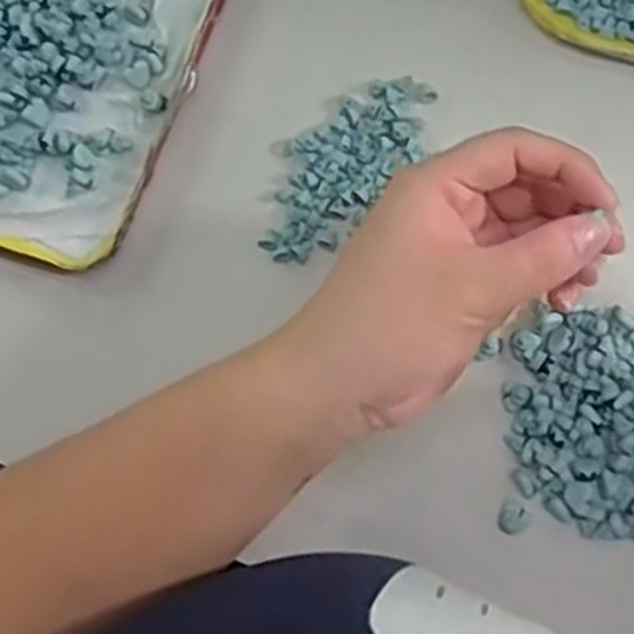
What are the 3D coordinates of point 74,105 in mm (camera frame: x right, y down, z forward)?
(-109, -97, 443)

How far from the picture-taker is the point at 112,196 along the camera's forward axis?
0.432m

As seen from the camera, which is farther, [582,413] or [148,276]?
[148,276]

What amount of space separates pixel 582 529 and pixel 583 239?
13.7cm

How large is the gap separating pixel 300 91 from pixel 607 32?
0.142 meters

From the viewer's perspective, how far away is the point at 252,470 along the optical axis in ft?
1.129

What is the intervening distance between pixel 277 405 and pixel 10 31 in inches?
9.31

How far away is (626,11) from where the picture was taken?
1.279ft

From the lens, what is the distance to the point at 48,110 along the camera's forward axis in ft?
1.454

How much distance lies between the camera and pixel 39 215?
44.4 centimetres

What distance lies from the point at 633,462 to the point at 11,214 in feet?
0.950

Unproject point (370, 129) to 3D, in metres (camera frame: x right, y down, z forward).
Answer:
(0.024, -0.083, 0.415)

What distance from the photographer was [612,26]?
1.287 ft

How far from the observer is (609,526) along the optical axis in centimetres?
38.1

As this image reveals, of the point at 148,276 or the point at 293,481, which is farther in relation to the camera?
the point at 148,276

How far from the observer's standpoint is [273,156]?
1.404 feet

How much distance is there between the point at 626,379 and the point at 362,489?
0.120m

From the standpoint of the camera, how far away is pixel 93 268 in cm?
43.1

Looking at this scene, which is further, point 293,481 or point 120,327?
point 120,327

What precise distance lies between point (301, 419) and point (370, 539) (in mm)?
106

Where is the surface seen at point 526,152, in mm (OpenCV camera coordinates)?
(72, -57, 318)
